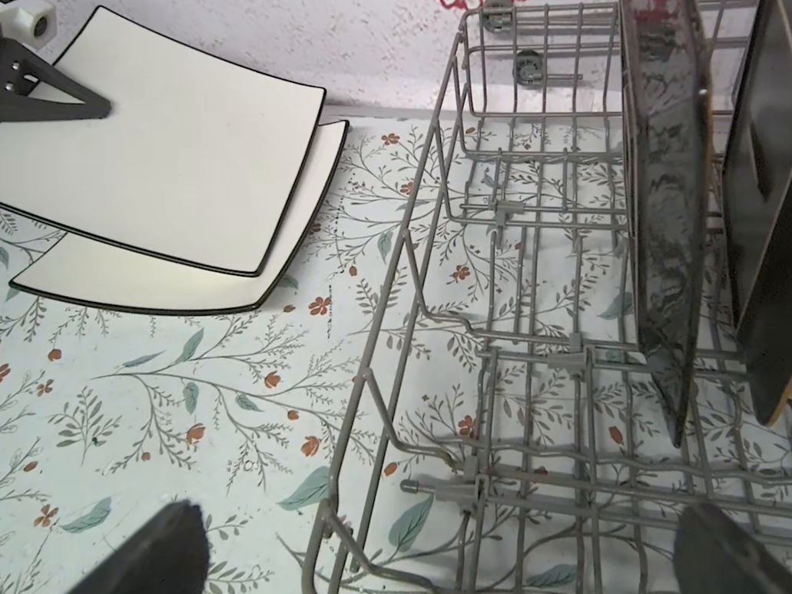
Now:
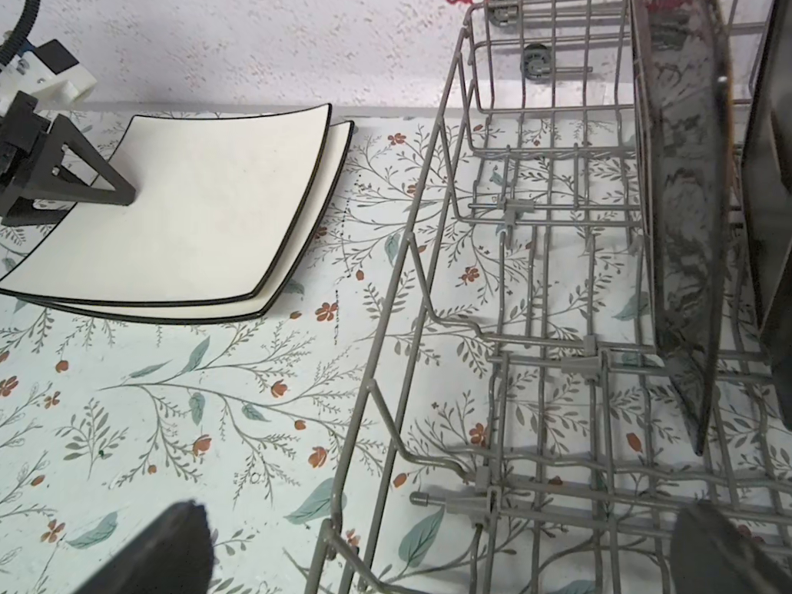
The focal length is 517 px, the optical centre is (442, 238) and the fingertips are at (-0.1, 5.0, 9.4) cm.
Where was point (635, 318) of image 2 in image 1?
[619, 317]
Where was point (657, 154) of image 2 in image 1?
[643, 160]
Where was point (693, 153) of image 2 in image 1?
[676, 160]
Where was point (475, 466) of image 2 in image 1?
[463, 455]
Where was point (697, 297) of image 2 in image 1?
[678, 297]
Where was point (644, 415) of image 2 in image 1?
[626, 409]
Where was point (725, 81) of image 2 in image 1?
[706, 93]
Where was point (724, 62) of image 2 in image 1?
[705, 76]
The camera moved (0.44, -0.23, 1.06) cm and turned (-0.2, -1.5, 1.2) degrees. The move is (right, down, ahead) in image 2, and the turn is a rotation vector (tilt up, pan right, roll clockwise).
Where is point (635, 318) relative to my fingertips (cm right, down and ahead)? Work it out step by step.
In image 1: (619, 317)
Lens distortion: small
Corrected for the turn = (619, 317) rotated by (0.2, 1.5, -1.2) degrees = (636, 312)
Parallax in y = 312 - 318 = -6 px, too small to triangulate
Estimated depth ≈ 33.2 cm
Right of the camera ≈ 12.4 cm
Down from the camera ≈ 4.8 cm
Offset = (right, down, depth) - fingertips = (12.4, 4.8, 33.2) - (-0.1, 5.0, 9.4) = (12.5, -0.2, 23.8) cm
If I closed now, would that point be between the fingertips? no
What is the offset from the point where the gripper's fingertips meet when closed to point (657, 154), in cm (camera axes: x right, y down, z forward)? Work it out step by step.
In image 1: (643, 160)
Lens distortion: small
Corrected for the turn = (643, 160) rotated by (0.2, 1.5, -1.2) degrees = (657, 153)
Parallax in y = 153 - 154 = -1 px, too small to triangulate
Estimated depth ≈ 17.8 cm
Right of the camera ≈ 7.4 cm
Down from the camera ≈ -2.7 cm
Offset = (right, down, depth) - fingertips = (7.4, -2.7, 17.8) - (-0.1, 5.0, 9.4) = (7.5, -7.7, 8.4) cm
If I closed now, would that point be between the fingertips? no
